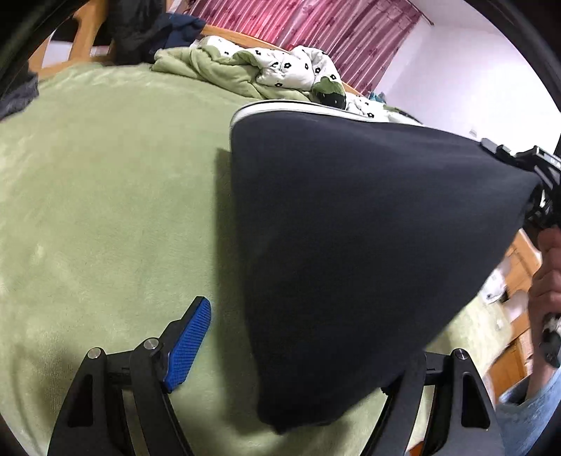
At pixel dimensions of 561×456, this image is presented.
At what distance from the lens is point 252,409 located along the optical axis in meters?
0.091

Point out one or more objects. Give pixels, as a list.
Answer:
- pants (351,246)

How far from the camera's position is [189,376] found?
89 millimetres

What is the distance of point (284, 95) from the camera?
0.616 meters

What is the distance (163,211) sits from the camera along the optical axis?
0.150 m

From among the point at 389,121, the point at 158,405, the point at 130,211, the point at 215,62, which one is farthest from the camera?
the point at 389,121

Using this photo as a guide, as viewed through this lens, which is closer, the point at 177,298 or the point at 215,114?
the point at 177,298

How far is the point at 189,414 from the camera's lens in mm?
75

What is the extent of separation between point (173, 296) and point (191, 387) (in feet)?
0.174

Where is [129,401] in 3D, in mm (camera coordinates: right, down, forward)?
(-70, 75, 64)

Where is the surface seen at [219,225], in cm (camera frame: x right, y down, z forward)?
(-4.7, -1.6, 17.1)

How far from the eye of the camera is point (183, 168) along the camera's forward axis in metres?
0.199

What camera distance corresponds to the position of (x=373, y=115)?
58.2 cm

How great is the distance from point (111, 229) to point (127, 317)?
6.4 centimetres

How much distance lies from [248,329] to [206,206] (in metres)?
0.109

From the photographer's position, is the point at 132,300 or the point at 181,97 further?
the point at 181,97

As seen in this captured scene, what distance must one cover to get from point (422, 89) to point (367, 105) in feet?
5.707

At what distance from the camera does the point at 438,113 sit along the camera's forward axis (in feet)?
4.126
